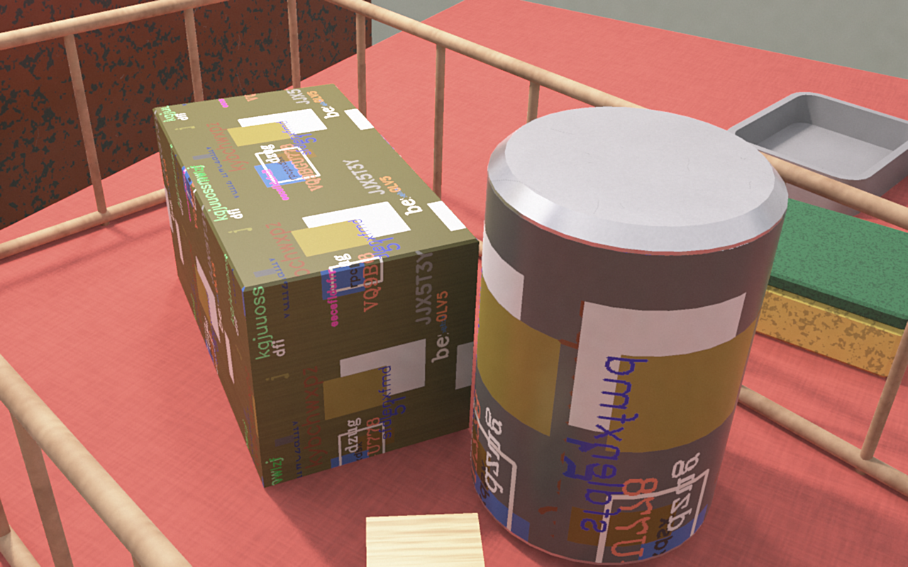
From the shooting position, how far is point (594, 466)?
0.805 feet

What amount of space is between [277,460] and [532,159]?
0.397 ft

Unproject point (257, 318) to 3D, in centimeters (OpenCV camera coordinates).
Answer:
(-5.2, 0.9, 25.6)

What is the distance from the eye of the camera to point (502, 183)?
23.0cm

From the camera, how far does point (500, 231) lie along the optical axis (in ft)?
0.760

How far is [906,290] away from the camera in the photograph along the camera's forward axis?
0.342m

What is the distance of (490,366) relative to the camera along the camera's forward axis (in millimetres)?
255

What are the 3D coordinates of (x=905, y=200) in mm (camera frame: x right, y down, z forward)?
(218, -40, 462)

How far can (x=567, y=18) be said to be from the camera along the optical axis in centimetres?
67.6

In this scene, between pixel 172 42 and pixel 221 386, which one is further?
pixel 172 42

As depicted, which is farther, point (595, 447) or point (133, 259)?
point (133, 259)

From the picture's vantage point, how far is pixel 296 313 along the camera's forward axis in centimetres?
26.1

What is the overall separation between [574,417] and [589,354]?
0.020 meters

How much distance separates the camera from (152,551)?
6.13 inches

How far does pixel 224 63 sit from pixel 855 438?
0.492m

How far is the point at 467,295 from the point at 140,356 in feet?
0.431

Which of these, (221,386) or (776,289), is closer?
(221,386)
